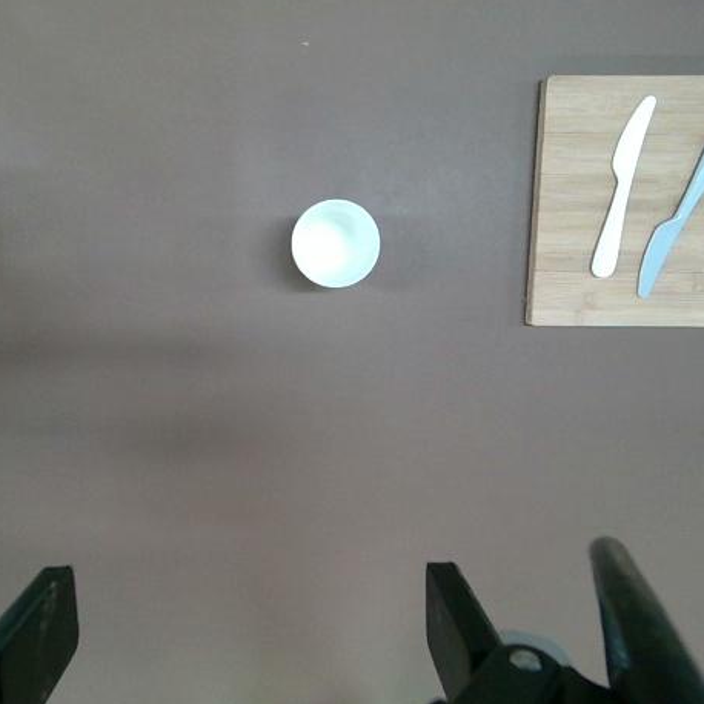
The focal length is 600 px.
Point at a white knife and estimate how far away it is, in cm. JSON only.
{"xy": [629, 146], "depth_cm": 56.6}
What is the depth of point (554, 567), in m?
0.651
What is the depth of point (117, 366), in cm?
61.7
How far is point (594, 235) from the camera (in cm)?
58.1
